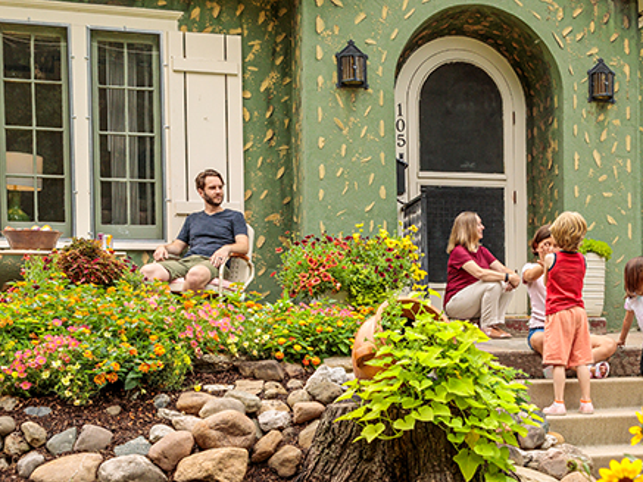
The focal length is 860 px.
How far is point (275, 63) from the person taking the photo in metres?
7.10

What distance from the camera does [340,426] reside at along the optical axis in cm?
380

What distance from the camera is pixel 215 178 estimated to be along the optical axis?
6528 millimetres

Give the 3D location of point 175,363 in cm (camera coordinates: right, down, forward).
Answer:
(-73, 63, 454)

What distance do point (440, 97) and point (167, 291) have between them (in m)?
3.38

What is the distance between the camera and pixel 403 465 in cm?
366

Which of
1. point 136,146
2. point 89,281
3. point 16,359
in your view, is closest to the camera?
point 16,359

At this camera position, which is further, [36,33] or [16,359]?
[36,33]

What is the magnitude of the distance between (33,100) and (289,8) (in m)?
2.08

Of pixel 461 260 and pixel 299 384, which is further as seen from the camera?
pixel 461 260

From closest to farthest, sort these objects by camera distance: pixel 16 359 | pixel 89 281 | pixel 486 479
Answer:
pixel 486 479 → pixel 16 359 → pixel 89 281

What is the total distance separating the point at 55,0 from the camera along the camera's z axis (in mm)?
6835

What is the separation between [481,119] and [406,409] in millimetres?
4638

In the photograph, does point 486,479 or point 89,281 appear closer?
point 486,479

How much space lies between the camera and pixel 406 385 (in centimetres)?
351

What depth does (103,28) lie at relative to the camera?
22.7ft

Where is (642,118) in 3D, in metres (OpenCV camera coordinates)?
(2.82, -1.09, 7.35)

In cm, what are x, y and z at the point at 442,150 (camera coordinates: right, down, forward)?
(108, -80, 765)

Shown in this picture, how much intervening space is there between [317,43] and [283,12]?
73 cm

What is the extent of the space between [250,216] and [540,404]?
2.93 metres

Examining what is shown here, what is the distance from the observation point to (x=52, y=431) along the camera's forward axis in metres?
4.23

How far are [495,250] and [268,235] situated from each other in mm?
2073

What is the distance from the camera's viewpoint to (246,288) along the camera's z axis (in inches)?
272
